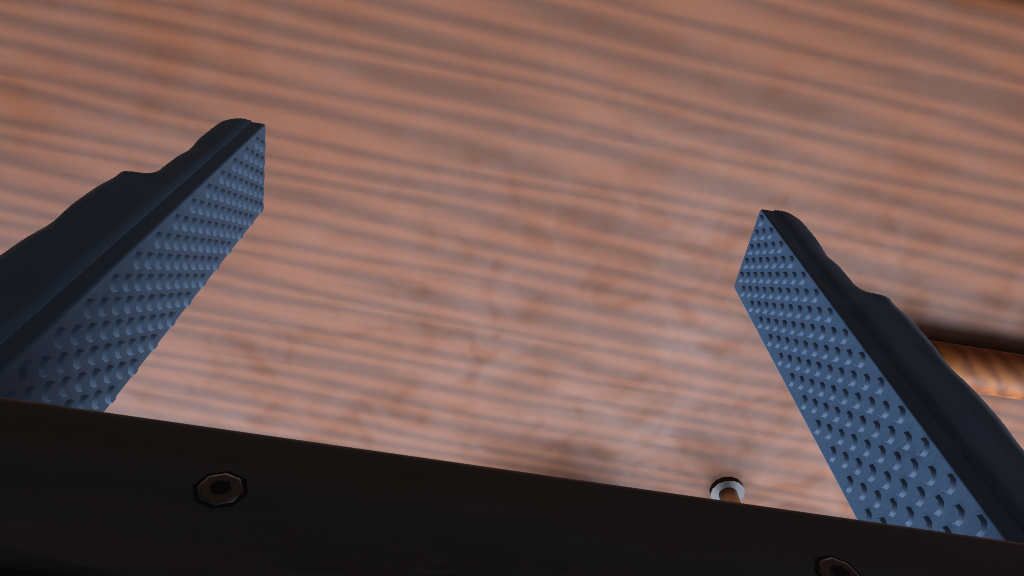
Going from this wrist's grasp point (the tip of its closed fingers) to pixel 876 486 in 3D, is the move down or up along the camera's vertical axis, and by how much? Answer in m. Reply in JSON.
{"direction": "down", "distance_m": 0.055}

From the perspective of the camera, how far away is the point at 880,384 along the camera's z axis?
0.14m

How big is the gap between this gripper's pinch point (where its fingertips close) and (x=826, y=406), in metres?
0.09

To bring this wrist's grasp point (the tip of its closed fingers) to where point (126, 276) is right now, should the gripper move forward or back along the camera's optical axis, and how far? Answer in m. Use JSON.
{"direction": "back", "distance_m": 0.079}

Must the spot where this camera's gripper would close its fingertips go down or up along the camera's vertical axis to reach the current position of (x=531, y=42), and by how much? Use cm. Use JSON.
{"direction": "up", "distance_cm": 9.7}

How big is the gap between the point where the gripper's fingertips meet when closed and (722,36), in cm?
22.0

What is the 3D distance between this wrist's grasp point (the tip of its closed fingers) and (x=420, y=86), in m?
0.20

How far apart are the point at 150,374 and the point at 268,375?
0.07 meters

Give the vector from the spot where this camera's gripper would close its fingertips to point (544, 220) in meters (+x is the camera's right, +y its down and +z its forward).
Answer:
(0.018, -0.015, 0.213)

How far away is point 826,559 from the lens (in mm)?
76

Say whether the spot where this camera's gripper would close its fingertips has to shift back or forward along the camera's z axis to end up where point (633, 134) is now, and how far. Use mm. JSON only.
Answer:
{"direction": "forward", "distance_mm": 191}

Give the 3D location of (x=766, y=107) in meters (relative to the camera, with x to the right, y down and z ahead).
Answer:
(0.127, -0.090, 0.392)

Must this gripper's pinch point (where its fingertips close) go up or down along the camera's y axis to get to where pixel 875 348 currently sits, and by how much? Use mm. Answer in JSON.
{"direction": "down", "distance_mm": 32}

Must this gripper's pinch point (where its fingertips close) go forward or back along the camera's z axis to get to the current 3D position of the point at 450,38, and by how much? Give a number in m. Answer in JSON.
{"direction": "forward", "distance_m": 0.169}

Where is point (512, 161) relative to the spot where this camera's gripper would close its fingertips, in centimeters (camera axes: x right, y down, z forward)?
(0.1, -4.5, 19.8)

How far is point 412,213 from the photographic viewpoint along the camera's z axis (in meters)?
0.42

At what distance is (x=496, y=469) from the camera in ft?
0.26

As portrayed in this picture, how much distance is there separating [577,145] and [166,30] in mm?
207

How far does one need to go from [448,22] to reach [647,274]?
0.17m

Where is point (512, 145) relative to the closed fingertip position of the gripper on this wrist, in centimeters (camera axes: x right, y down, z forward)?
(0.1, -5.2, 19.4)
